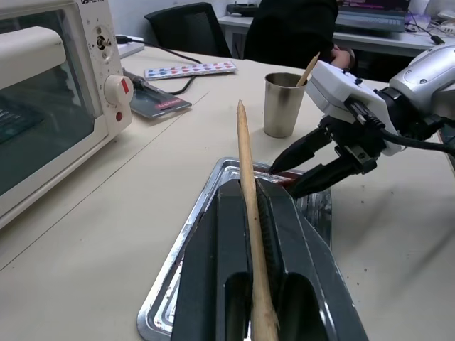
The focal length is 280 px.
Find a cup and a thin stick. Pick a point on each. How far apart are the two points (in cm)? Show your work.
Cup: at (283, 97), depth ≈ 41.7 cm
Thin stick: at (264, 320), depth ≈ 6.2 cm
Offset in the image plane ≈ 16.3 cm
Depth offset = 41.7 - 6.2 = 35.5 cm
Distance = sqrt(offset in the image plane^2 + depth offset^2) = sqrt(16.3^2 + 35.5^2) = 39.1 cm
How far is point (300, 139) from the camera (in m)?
0.310
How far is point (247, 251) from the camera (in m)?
0.062
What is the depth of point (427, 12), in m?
1.227
